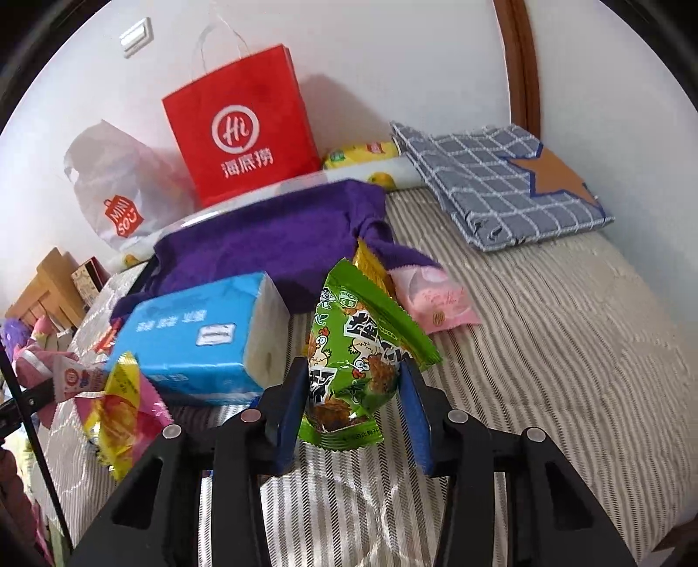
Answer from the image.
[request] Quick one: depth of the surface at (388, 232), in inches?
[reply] The camera is 10.2 inches from the surface at (388, 232).
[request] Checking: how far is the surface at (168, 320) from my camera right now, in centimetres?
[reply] Estimated at 16.4 centimetres.
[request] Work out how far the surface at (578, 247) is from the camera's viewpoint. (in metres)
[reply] 0.233 metres.
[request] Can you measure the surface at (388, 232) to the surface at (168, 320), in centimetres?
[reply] It comes to 21.3 centimetres.
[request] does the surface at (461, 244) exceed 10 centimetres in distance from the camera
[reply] Yes.
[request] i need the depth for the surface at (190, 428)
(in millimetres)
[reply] Estimated at 161 millimetres.
